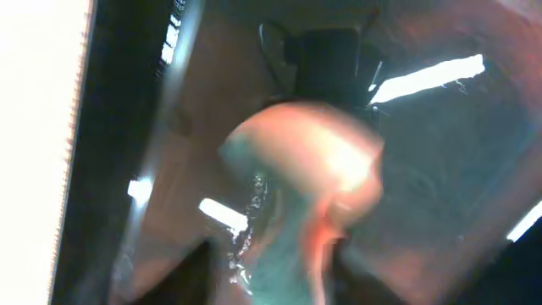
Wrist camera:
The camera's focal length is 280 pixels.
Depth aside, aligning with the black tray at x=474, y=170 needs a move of 0.086 m right and 0.015 m up.
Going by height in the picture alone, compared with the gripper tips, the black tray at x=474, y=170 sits higher.
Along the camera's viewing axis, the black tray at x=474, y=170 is 0.115 m out.
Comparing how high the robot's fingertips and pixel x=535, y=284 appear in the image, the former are higher.
